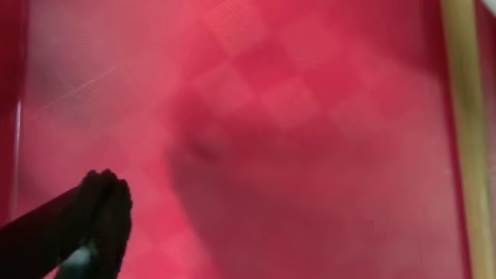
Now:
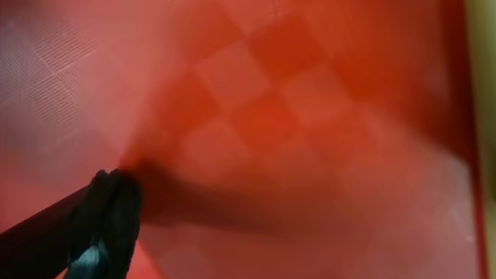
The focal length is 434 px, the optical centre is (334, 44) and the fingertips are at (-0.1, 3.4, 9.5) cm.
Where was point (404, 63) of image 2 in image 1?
[384, 8]
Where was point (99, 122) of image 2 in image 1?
[120, 67]
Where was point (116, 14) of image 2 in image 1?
out of view
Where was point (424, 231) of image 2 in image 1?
[407, 162]
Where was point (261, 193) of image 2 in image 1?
[264, 130]
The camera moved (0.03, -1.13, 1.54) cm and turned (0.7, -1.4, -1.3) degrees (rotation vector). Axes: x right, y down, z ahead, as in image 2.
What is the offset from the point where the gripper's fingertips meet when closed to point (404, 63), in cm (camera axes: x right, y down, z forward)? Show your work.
Same point in image 1: (384, 8)
Lens distortion: small
With the camera's turn undone = (384, 8) rotated by (-0.7, 1.4, 1.3) degrees = (395, 14)
Disparity in y = 14 - 63 = -49 px
Pixels from centre = 14 - 44 = -30 px
Depth = (focal length · move down - pixels from centre · move ahead) / disparity = (434 · (-1.13) - (-30) · 1.54) / (-49) = (-490.42 - (-46.2)) / (-49) = -444.22 / (-49) = 9.1 cm
Right of the camera = (x - centre x) · depth / focal length = (404 - 334) · 9.1 / 434 = 1.5 cm
Down from the camera = (y - centre y) · depth / focal length = (63 - 44) · 9.1 / 434 = 0.4 cm
From the fingertips = (right, down, depth) - fingertips = (1.5, 0.4, 9.1) - (-0.1, 3.4, 9.5) = (1.6, -3.0, -0.4) cm
Between the fingers? no
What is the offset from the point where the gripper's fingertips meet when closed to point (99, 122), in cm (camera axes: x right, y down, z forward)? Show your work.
Same point in image 1: (120, 67)
Lens distortion: small
With the camera's turn undone = (120, 67) rotated by (-0.7, 1.4, 1.3) degrees = (132, 67)
Disparity in y = 67 - 122 = -55 px
Pixels from centre = 67 - 44 = 23 px
Depth = (focal length · move down - pixels from centre · move ahead) / disparity = (434 · (-1.13) - 23 · 1.54) / (-55) = (-490.42 - 35.42) / (-55) = -525.84 / (-55) = 9.6 cm
Right of the camera = (x - centre x) · depth / focal length = (99 - 334) · 9.6 / 434 = -5.2 cm
Down from the camera = (y - centre y) · depth / focal length = (122 - 44) · 9.6 / 434 = 1.7 cm
From the fingertips = (right, down, depth) - fingertips = (-5.2, 1.7, 9.6) - (-0.1, 3.4, 9.5) = (-5.1, -1.7, 0.1) cm
Between the fingers? no
